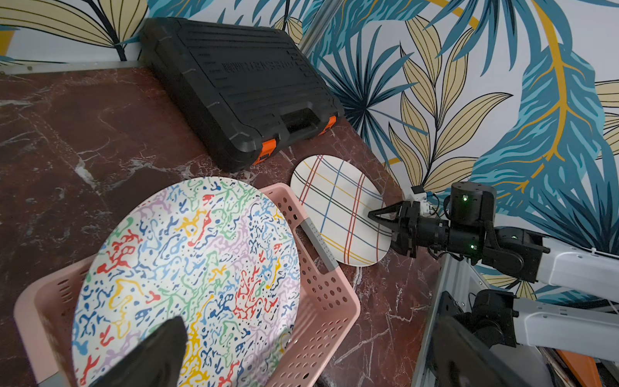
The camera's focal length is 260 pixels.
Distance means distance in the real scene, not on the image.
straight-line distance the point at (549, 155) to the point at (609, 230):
20.9 centimetres
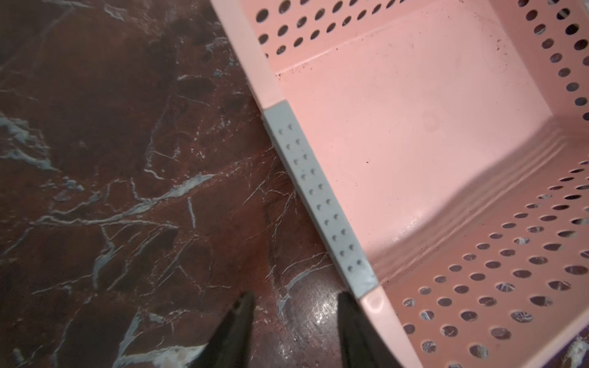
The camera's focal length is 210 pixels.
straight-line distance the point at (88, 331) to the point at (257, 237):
12.3 centimetres
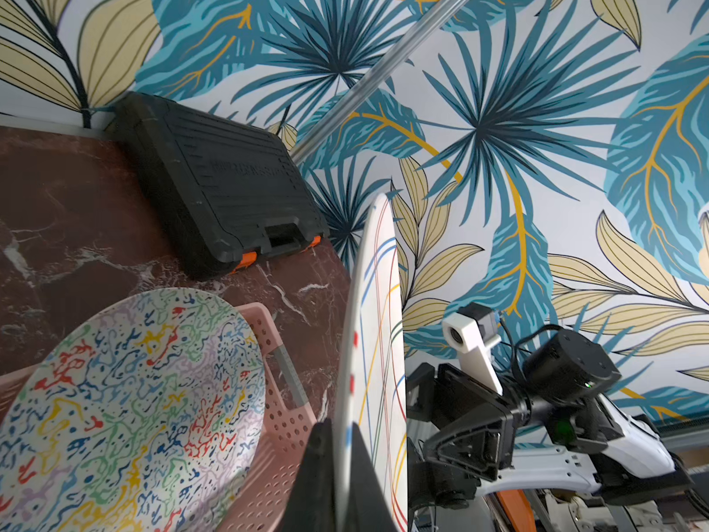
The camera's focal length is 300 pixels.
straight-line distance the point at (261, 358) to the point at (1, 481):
24.1 centimetres
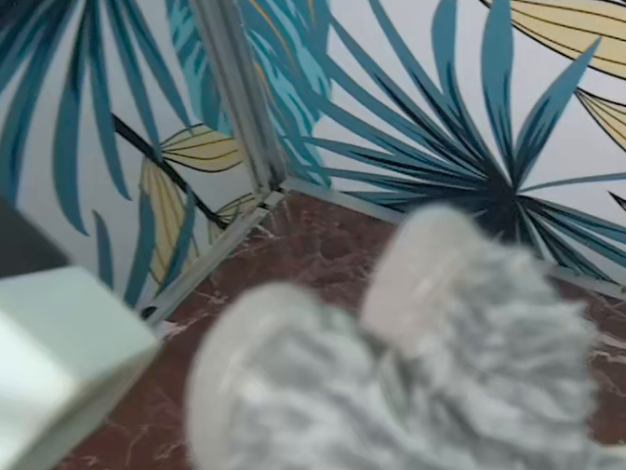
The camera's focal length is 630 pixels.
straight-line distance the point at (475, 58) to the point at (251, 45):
26.2 centimetres
